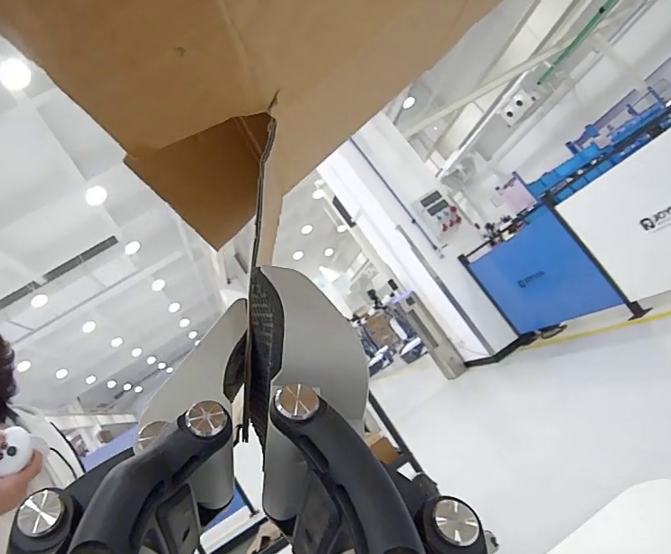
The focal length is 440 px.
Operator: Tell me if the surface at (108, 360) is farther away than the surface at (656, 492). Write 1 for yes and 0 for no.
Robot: 1
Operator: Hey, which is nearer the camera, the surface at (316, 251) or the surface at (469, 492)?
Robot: The surface at (469, 492) is nearer the lens.
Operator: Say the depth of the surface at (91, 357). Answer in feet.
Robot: 16.2 feet.
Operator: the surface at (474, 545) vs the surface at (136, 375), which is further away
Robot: The surface at (136, 375) is more distant.
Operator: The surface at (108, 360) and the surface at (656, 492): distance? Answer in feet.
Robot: That's roughly 18.3 feet.
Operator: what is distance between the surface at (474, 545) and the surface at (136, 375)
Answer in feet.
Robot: Looks like 19.2 feet.
